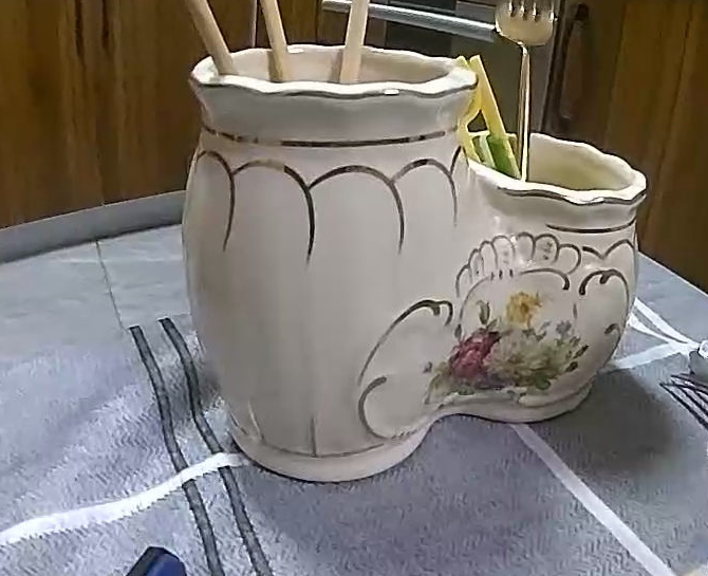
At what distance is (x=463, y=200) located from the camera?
0.621 ft

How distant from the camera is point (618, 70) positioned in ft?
1.955

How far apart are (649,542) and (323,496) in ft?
0.372

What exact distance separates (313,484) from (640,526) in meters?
0.116

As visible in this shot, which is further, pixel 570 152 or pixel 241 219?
pixel 570 152

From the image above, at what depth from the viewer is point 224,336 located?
0.191 m

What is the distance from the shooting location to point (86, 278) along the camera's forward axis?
143.0 cm

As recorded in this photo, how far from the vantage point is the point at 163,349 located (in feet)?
0.902

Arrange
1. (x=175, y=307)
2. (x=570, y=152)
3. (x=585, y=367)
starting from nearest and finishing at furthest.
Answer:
(x=585, y=367)
(x=570, y=152)
(x=175, y=307)

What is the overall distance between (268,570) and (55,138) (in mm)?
1500

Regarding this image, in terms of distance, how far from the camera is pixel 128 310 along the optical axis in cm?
131.5

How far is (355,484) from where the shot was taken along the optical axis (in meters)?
0.217

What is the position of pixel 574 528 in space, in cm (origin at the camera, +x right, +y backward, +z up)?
(7.3, -19.8, -8.0)

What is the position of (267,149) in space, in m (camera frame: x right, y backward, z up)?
(-0.023, -0.166, 0.036)

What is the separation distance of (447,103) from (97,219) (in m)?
1.564

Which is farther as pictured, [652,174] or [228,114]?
[652,174]

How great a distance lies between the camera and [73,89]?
4.580 feet

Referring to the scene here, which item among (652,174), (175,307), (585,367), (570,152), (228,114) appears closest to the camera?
(228,114)

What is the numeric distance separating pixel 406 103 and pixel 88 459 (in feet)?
0.540

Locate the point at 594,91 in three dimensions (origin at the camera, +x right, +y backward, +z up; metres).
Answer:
(0.244, -0.631, 0.213)

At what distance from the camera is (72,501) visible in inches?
7.88

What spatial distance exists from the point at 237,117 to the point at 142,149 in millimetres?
1507

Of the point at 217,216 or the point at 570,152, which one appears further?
the point at 570,152
